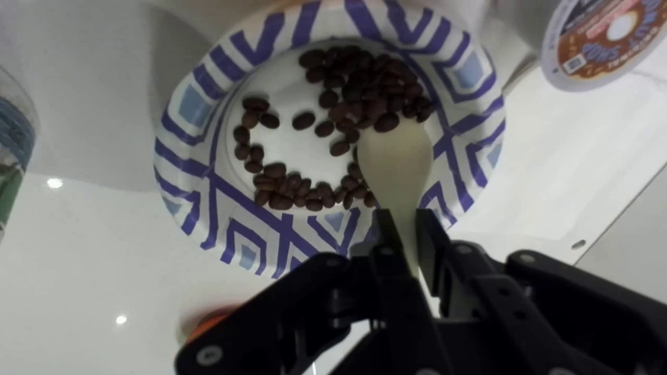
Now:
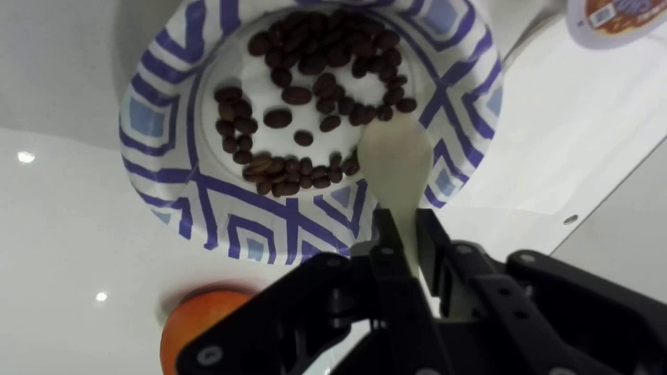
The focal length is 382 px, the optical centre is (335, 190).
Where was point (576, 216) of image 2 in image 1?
[584, 242]
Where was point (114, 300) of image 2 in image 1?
[134, 322]
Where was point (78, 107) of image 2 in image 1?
[114, 146]
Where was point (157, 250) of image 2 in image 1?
[177, 274]
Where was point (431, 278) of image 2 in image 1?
on the gripper
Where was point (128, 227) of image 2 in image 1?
[153, 253]
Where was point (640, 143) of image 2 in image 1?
[641, 170]
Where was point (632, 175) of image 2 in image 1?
[637, 201]
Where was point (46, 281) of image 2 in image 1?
[76, 303]
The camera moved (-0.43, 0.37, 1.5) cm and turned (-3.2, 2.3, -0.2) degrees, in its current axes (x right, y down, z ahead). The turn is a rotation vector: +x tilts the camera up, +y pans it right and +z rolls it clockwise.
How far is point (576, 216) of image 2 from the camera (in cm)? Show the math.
Match in image 1: (584, 242)
Lens distortion: small
With the camera's turn undone = (584, 242) rotated by (3.2, -2.3, 0.2) degrees = (561, 220)
Parallax in x = 561 - 576 = -15 px
Pixels from centre = 561 - 335 = 226 px
Depth = (focal length * move right - pixels from centre * move ahead) / parallax = (382 * (-0.43) - 226 * 1.5) / (-15) = (-164.26 - 339) / (-15) = -503.26 / (-15) = 33.6 cm
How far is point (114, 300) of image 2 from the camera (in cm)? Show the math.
Match in image 1: (134, 322)
Lens distortion: small
With the camera's turn undone = (134, 322) rotated by (3.2, -2.3, 0.2) degrees = (117, 300)
Parallax in x = 117 - 114 = 3 px, too small to triangulate
Estimated depth ≈ 26.7 cm
